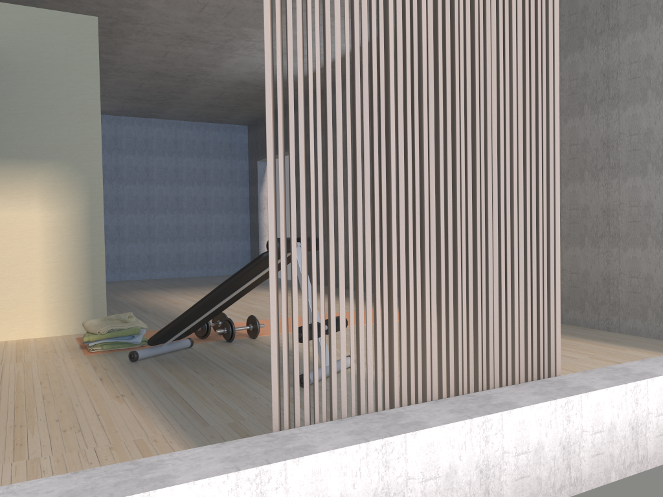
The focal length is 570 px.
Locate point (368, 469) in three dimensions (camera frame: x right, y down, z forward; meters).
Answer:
(0.09, 0.54, 1.41)

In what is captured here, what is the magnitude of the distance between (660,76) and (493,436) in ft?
10.8

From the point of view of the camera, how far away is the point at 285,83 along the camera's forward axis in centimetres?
771

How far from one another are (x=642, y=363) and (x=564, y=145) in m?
2.76

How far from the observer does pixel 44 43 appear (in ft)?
14.4

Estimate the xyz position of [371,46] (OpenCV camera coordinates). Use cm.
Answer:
(12, -59, 166)

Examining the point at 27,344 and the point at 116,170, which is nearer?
the point at 27,344

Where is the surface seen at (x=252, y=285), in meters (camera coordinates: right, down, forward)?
(-0.47, 0.22, 3.43)

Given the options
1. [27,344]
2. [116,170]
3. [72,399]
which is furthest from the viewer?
[116,170]

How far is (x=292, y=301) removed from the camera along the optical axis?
1.54 meters

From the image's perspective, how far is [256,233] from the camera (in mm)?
10492

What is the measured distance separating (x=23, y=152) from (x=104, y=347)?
1687mm

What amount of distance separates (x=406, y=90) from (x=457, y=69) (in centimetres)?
20

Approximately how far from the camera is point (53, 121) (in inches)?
174

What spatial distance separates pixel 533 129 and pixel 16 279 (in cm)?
393

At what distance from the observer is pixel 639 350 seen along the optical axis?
358 centimetres

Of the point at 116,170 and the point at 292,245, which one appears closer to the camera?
the point at 292,245

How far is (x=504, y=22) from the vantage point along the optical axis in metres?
1.89

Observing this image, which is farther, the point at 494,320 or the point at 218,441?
the point at 218,441

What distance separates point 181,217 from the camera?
1015 centimetres

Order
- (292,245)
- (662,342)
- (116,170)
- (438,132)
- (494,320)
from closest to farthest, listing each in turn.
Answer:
1. (292,245)
2. (438,132)
3. (494,320)
4. (662,342)
5. (116,170)

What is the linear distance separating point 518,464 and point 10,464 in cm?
167

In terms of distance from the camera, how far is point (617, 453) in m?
1.87
